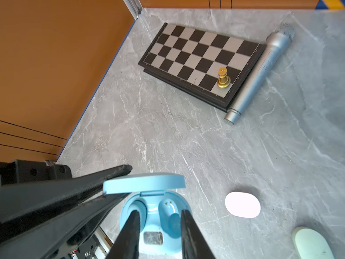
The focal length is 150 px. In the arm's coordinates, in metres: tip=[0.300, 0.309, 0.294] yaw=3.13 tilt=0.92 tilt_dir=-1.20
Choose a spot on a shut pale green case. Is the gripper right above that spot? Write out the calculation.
Shut pale green case: pixel (313, 247)
Where the gripper would land: (172, 212)
Error right in the image ≈ 0.141 m
Error up in the image ≈ -0.062 m
Image right, in the arm's axes = (cos(yaw), sin(yaw)) = (cos(3.13), sin(3.13)) = (-1.000, 0.012)
Image up, in the arm's axes = (-sin(yaw), cos(yaw)) = (-0.012, -1.000)
Move = error right × image right + error up × image up = 0.141 × (-1.000, 0.012) + (-0.062) × (-0.012, -1.000) = (-0.140, 0.064) m
Goal = tip + move = (0.300, 0.309) + (-0.140, 0.064) = (0.160, 0.373) m
Distance to move = √((-0.140)² + 0.064²) = 0.154 m
Lined up (within 0.02 m)? 0.154 ≥ 0.02, so no
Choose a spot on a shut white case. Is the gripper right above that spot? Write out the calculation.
Shut white case: pixel (243, 204)
Where the gripper would land: (172, 212)
Error right in the image ≈ 0.054 m
Error up in the image ≈ -0.007 m (as if seen from straight overhead; perspective puts the point's pixel above the landing spot)
Image right, in the arm's axes = (cos(yaw), sin(yaw)) = (cos(3.13), sin(3.13)) = (-1.000, 0.012)
Image up, in the arm's axes = (-sin(yaw), cos(yaw)) = (-0.012, -1.000)
Move = error right × image right + error up × image up = 0.054 × (-1.000, 0.012) + (-0.007) × (-0.012, -1.000) = (-0.054, 0.008) m
Goal = tip + move = (0.300, 0.309) + (-0.054, 0.008) = (0.246, 0.317) m
Distance to move = √((-0.054)² + 0.008²) = 0.055 m
Lined up (within 0.02 m)? 0.055 ≥ 0.02, so no
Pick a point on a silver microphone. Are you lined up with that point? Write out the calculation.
Silver microphone: pixel (259, 70)
Where the gripper would land: (172, 212)
Error right in the image ≈ 0.131 m
Error up in the image ≈ 0.247 m
Image right, in the arm's axes = (cos(yaw), sin(yaw)) = (cos(3.13), sin(3.13)) = (-1.000, 0.012)
Image up, in the arm's axes = (-sin(yaw), cos(yaw)) = (-0.012, -1.000)
Move = error right × image right + error up × image up = 0.131 × (-1.000, 0.012) + 0.247 × (-0.012, -1.000) = (-0.134, -0.245) m
Goal = tip + move = (0.300, 0.309) + (-0.134, -0.245) = (0.166, 0.064) m
Distance to move = √((-0.134)² + (-0.245)²) = 0.279 m
Lined up (within 0.02 m)? 0.279 ≥ 0.02, so no
